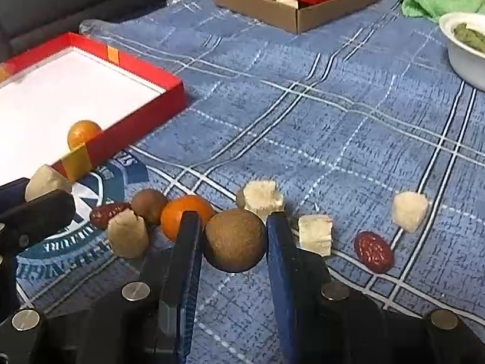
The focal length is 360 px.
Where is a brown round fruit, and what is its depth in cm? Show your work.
Pixel: (233, 239)
Opposite edges: (235, 208), (235, 272)
Apparent size = 272 − 208 = 64 px
True size ≈ 2.1 cm
Distance from the camera = focal length × true size ÷ apparent size = 360 × 2.1 ÷ 64 = 11.8 cm
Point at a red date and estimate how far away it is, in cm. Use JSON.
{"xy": [374, 251], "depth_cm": 19.0}
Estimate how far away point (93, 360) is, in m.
0.053
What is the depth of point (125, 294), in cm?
7.3
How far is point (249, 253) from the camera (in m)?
0.111
